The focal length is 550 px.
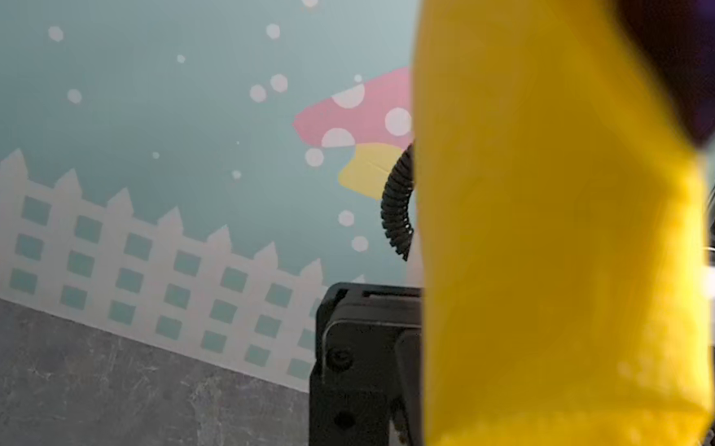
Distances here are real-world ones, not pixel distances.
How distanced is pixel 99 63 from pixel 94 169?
0.120 m

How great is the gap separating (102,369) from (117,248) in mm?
138

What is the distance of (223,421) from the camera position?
2.217ft

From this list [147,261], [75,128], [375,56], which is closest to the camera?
[375,56]

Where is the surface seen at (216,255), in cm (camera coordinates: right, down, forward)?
(-17.2, 3.5, 73.5)

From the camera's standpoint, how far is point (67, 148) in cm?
69.3

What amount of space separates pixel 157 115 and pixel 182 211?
0.113 meters

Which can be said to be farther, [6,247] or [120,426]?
[6,247]

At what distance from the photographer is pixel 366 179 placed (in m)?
0.675

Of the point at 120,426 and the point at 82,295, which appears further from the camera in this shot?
the point at 82,295

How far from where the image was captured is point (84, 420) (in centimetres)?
62.5

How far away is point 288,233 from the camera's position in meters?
0.715

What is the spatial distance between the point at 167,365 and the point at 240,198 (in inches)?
8.14

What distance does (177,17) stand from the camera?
2.029 feet

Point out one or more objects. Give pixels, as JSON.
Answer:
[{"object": "roll", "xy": [549, 258]}]

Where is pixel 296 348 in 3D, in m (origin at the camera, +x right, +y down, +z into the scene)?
(-0.076, 0.158, 0.786)

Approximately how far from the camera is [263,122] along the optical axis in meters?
0.658

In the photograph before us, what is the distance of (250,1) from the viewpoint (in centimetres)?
60.4
